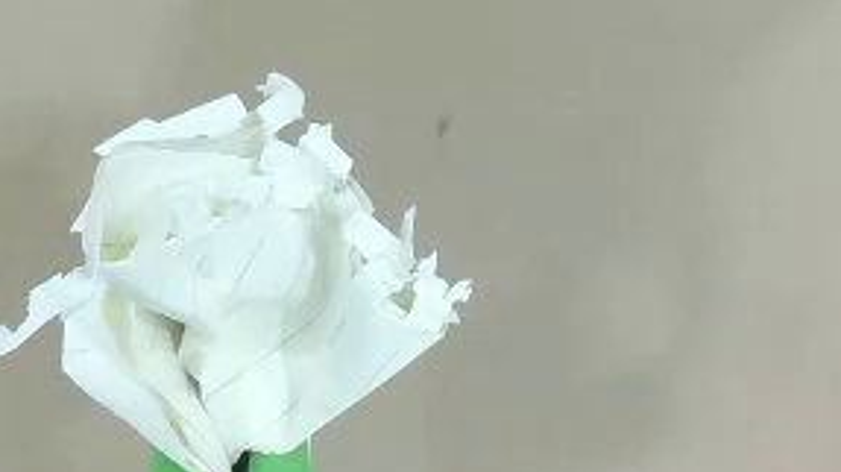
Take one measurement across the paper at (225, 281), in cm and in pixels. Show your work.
True size: about 4.2 cm
Endpoints: (97, 398), (351, 167)
Size in the image = sqrt((351 - 97)^2 + (398 - 167)^2) = 343 px
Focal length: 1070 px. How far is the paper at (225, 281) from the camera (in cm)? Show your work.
Distance from the camera = focal length * true size / size in the image = 1070 * 4.2 / 343 = 13.1 cm
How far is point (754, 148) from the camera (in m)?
0.214
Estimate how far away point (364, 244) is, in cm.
12.6
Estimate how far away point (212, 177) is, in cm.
12.5
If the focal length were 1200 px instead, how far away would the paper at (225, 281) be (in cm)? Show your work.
Distance from the camera = focal length * true size / size in the image = 1200 * 4.2 / 343 = 14.7 cm
